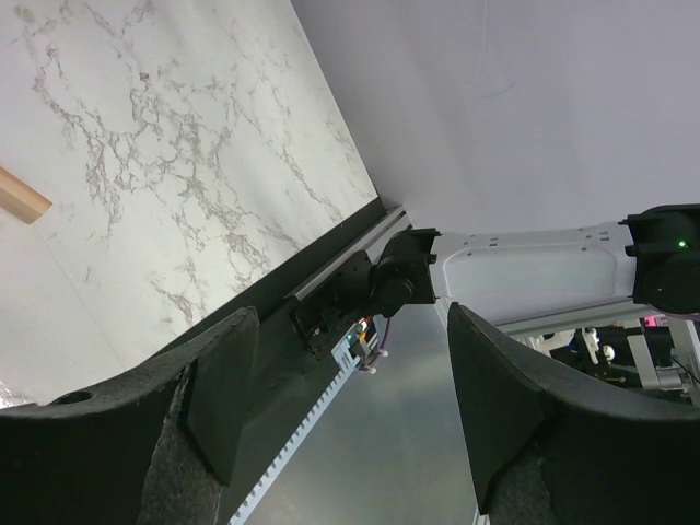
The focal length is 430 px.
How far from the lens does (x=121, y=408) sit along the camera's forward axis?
0.221 feet

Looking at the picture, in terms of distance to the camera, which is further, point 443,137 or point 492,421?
point 443,137

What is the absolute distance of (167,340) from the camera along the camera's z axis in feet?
1.185

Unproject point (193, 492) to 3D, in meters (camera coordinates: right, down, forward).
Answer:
(-0.035, 0.049, 0.091)

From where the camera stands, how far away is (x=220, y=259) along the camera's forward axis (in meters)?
0.430

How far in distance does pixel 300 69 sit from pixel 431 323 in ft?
1.578

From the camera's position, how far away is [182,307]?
38.1 cm

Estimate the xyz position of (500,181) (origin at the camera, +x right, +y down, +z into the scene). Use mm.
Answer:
(245, -141, 728)

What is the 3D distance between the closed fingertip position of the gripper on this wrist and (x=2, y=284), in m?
0.262

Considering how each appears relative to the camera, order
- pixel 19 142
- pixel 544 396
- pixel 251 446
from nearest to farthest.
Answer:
pixel 544 396 < pixel 19 142 < pixel 251 446

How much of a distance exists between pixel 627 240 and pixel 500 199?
35.4 centimetres

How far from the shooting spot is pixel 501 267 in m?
0.438

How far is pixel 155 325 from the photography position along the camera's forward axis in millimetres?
356

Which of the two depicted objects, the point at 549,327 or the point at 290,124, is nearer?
the point at 290,124

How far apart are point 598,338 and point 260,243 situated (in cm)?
114.3

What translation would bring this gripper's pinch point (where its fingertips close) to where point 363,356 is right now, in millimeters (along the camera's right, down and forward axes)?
(12, 106, 432)

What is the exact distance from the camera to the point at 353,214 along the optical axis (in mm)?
673

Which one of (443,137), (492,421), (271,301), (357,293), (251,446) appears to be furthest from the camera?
(443,137)

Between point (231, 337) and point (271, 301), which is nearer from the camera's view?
point (231, 337)

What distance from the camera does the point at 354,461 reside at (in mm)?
511

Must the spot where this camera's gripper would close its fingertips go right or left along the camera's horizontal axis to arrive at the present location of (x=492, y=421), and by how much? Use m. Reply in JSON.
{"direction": "right", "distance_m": 0.034}

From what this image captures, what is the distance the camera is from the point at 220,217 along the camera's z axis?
17.50 inches

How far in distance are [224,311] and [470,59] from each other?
530 millimetres

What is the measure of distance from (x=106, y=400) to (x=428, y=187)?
2.455 feet

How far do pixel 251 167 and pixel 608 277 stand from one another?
0.396 m

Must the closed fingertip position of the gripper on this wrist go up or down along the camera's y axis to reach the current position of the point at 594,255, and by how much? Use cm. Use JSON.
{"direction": "up", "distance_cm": 2.7}

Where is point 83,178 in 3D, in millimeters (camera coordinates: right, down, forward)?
(-216, -68, 337)
